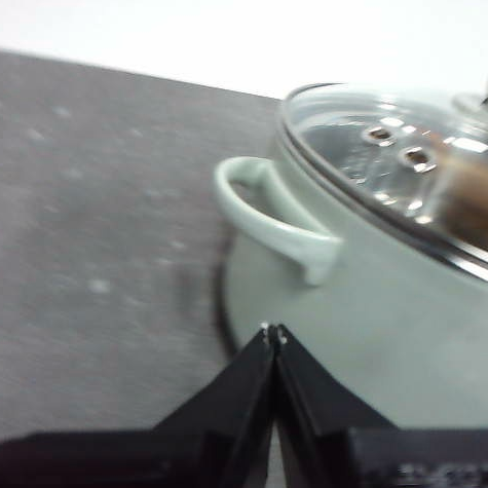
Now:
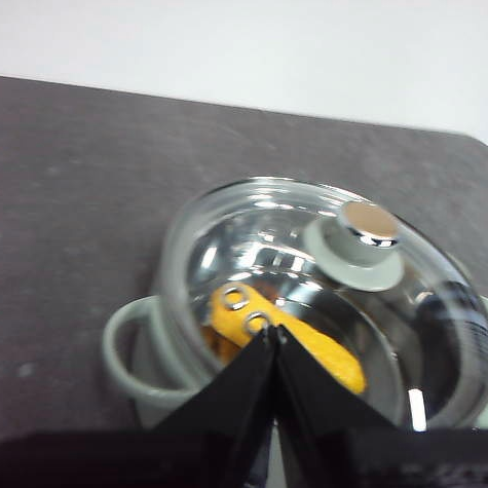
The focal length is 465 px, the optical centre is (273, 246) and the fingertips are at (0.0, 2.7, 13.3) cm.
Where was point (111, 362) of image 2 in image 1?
[228, 197]
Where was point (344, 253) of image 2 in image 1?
out of view
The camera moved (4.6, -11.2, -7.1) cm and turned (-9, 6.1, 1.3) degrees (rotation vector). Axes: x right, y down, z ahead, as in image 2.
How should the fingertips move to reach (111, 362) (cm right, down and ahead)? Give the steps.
Same point in image 1: (228, 197)
Lens distortion: small
Without the rotation = (228, 197) rotated by (9, -6.1, -1.3) degrees = (173, 121)
Shift in y = 121 - 362 = -241 px
Pixels from centre = 121 - 246 = -125 px
Depth = (focal length * move down - pixels from centre * move ahead) / shift = (465 * (-11.2) - (-125) * (-7.1)) / (-241) = (-5208 - 887.5) / (-241) = -6095.5 / (-241) = 25.3 cm
Right of the camera = (x - centre x) * depth / focal length = (111 - 273) * 25.3 / 465 = -8.8 cm
Down from the camera = (y - centre y) * depth / focal length = (362 - 246) * 25.3 / 465 = 6.3 cm
From the fingertips = (right, down, depth) - fingertips = (-8.8, 6.3, 25.3) - (0.0, 2.7, 13.3) = (-8.8, 3.6, 12.0) cm
Would the fingertips close on that exact spot? no
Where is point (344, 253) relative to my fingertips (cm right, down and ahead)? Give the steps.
Same point in image 1: out of view, so can't triangulate
Depth ~ 28.7 cm
Right of the camera = (x - centre x) * depth / focal length = (344 - 273) * 28.7 / 465 = 4.4 cm
Down from the camera = (y - centre y) * depth / focal length = (253 - 246) * 28.7 / 465 = 0.4 cm
From the fingertips = (right, down, depth) - fingertips = (4.4, 0.4, 28.7) - (0.0, 2.7, 13.3) = (4.4, -2.3, 15.4) cm
Would the fingertips close on that exact spot? no
